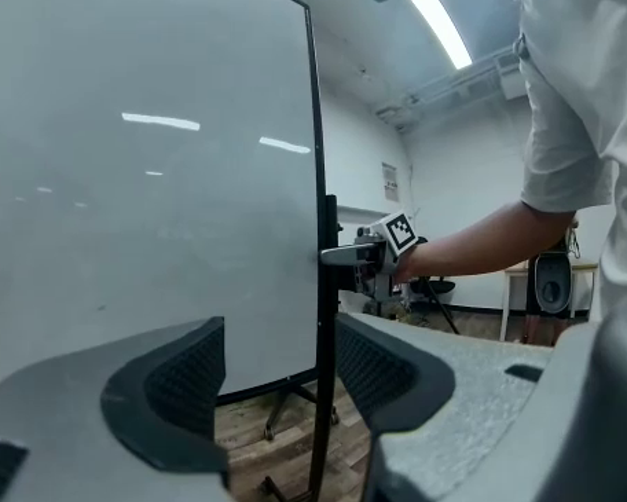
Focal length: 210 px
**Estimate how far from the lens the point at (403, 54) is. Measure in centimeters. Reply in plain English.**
It's 188 cm away.

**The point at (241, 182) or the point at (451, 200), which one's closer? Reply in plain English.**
Going with the point at (241, 182).

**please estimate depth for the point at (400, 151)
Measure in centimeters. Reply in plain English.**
It's about 333 cm away.

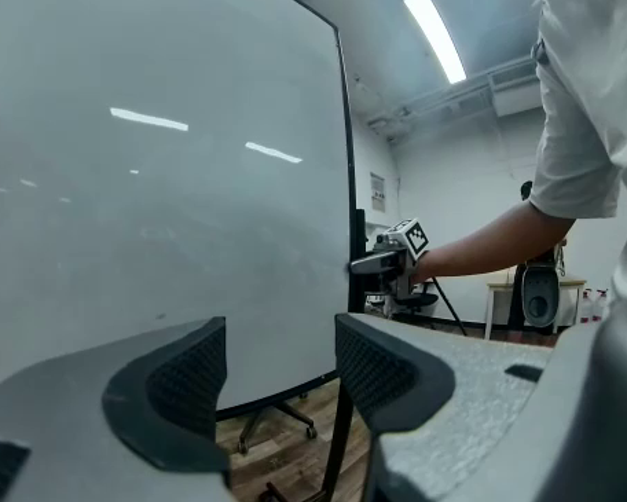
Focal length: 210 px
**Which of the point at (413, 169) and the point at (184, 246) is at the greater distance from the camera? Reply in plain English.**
I think the point at (413, 169).

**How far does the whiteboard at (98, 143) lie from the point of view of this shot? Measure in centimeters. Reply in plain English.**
Around 13 cm.

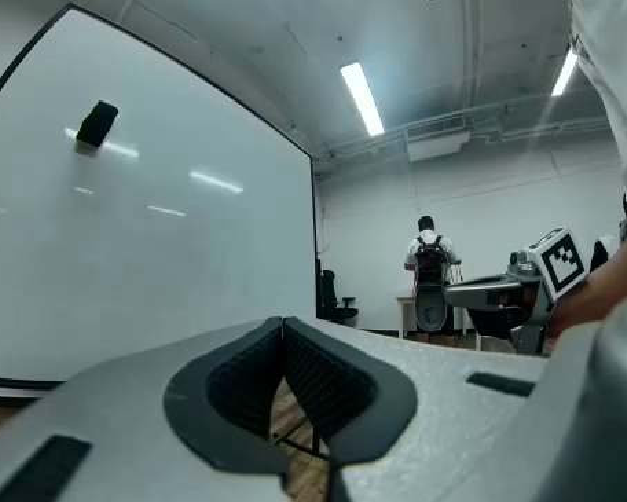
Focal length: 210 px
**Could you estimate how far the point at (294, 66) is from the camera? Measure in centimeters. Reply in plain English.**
It's 189 cm away.

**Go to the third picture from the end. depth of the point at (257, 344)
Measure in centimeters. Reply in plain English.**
Somewhere near 31 cm.

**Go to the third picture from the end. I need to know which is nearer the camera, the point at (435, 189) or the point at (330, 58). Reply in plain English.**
The point at (330, 58) is the nearer one.

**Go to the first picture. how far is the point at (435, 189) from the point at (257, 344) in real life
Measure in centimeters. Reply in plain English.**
Roughly 377 cm.

